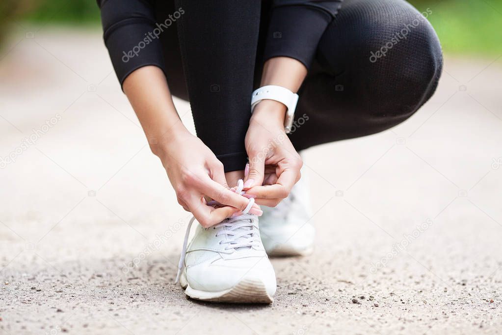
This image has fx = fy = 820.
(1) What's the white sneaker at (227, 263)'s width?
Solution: 93 millimetres
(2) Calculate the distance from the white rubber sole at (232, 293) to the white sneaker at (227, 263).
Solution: 37 millimetres
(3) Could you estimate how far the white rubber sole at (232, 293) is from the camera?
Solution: 850 millimetres
